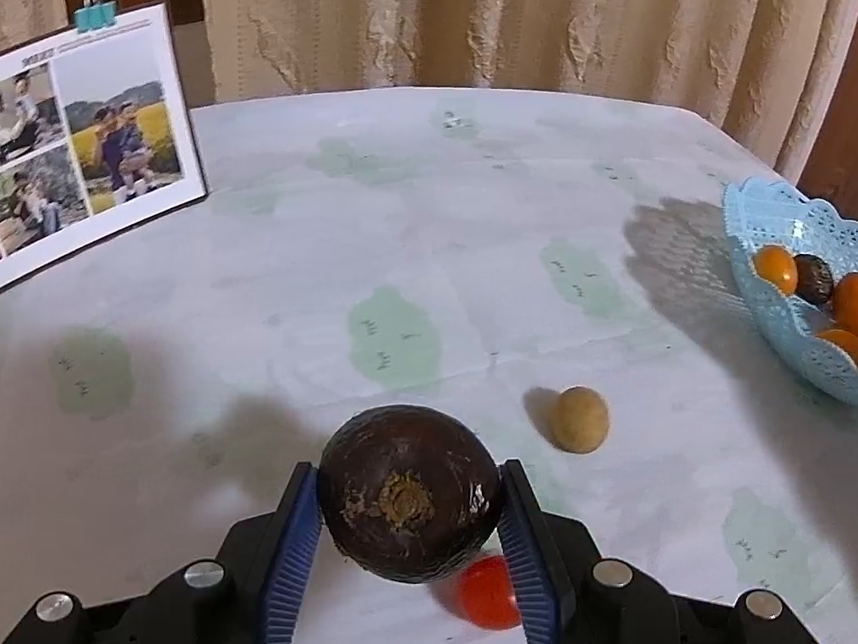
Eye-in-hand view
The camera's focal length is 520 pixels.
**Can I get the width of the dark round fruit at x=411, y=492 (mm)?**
41

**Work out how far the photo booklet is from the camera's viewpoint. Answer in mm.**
249

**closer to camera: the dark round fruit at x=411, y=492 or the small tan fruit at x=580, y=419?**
dark round fruit

